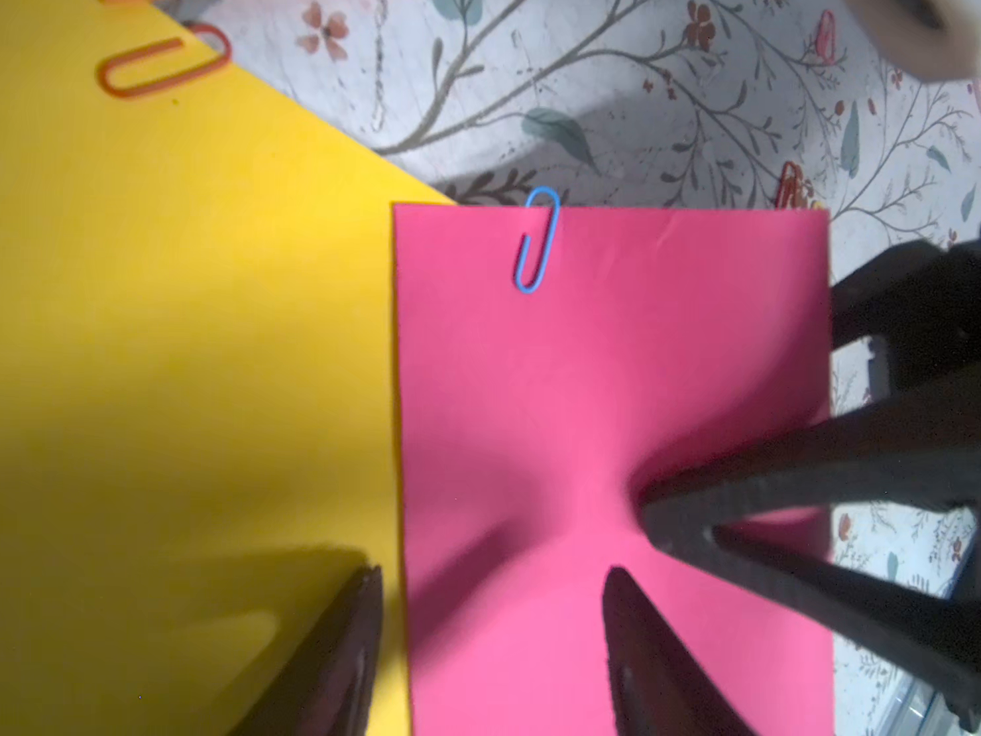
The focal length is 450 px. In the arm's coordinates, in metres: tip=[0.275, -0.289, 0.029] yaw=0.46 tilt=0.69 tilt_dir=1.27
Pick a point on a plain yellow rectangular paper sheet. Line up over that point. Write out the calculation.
Plain yellow rectangular paper sheet: at (127, 326)
Where the gripper would land: (463, 567)
Offset right in the picture ≈ -0.064 m
Offset up in the picture ≈ 0.052 m
Picture right, in the arm's axes = (cos(yaw), sin(yaw)) = (cos(0.46), sin(0.46)) = (0.896, 0.444)
Picture up, in the arm's axes = (-sin(yaw), cos(yaw)) = (-0.444, 0.896)
Move = offset right × picture right + offset up × picture up = -0.064 × (0.896, 0.444) + 0.052 × (-0.444, 0.896) = (-0.080, 0.018) m
Goal = tip + move = (0.275, -0.289) + (-0.080, 0.018) = (0.195, -0.271) m
Length of the move = √((-0.080)² + 0.018²) = 0.082 m
Lined up before moving (within 0.02 m)? 0.082 ≥ 0.02, so no
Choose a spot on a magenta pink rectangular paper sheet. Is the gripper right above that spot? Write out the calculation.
Magenta pink rectangular paper sheet: at (594, 367)
Where the gripper would land: (463, 567)
Offset right in the picture ≈ 0.030 m
Offset up in the picture ≈ 0.043 m
Picture right, in the arm's axes = (cos(yaw), sin(yaw)) = (cos(0.46), sin(0.46)) = (0.896, 0.444)
Picture up, in the arm's axes = (-sin(yaw), cos(yaw)) = (-0.444, 0.896)
Move = offset right × picture right + offset up × picture up = 0.030 × (0.896, 0.444) + 0.043 × (-0.444, 0.896) = (0.008, 0.052) m
Goal = tip + move = (0.275, -0.289) + (0.008, 0.052) = (0.283, -0.237) m
Length of the move = √(0.008² + 0.052²) = 0.053 m
Lined up (within 0.02 m)? 0.053 ≥ 0.02, so no
